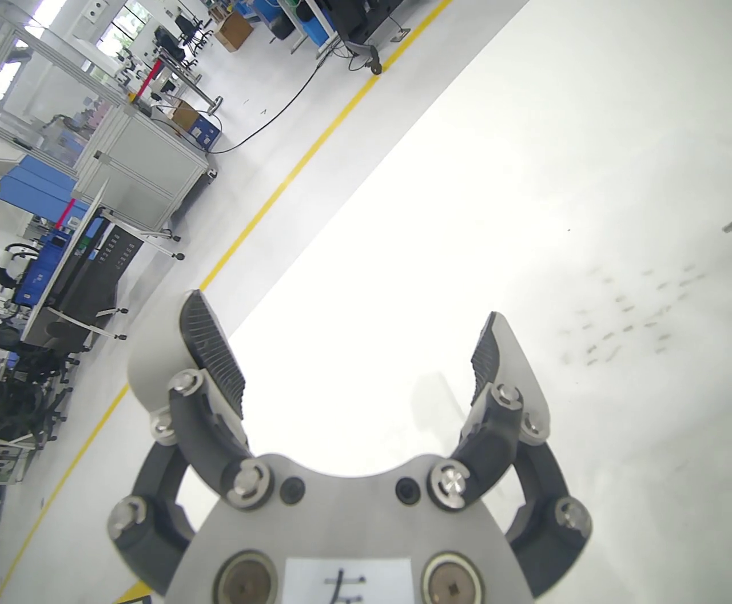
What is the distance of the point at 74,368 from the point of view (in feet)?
10.778

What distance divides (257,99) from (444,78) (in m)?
2.421

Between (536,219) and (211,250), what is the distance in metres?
2.420

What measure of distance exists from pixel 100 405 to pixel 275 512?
3.570m

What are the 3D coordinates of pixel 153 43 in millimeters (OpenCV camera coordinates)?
(-4112, -5242, 4984)

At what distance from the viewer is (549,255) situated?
0.243 meters

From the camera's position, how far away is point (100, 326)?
119.28 inches

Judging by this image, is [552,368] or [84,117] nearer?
[552,368]

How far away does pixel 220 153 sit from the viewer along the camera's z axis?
114.19 inches

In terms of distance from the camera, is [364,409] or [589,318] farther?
[364,409]

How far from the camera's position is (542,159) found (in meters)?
0.273

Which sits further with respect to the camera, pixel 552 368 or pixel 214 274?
pixel 214 274

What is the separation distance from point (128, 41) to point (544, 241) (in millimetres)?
8307

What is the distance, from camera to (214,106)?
3.704m

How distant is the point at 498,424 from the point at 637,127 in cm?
34.3

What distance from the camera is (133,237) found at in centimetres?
234.1

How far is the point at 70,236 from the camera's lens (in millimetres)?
2136

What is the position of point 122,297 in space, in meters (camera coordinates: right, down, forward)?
(-2.769, -0.056, 3.109)

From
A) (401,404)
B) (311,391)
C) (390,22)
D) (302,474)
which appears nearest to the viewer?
(302,474)

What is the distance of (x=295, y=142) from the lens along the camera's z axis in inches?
81.38

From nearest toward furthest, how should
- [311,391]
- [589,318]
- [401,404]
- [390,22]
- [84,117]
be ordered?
[589,318] < [401,404] < [311,391] < [390,22] < [84,117]

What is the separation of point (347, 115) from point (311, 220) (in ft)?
2.656

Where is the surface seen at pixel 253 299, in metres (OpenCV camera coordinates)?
(-0.635, -0.012, 1.685)
